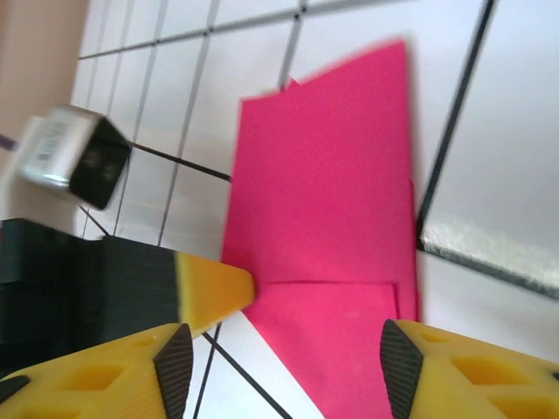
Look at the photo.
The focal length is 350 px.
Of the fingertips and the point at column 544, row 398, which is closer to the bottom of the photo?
The point at column 544, row 398
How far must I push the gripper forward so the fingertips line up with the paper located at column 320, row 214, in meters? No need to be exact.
0.07 m
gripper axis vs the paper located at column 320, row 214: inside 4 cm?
Yes
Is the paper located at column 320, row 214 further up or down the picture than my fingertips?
Up
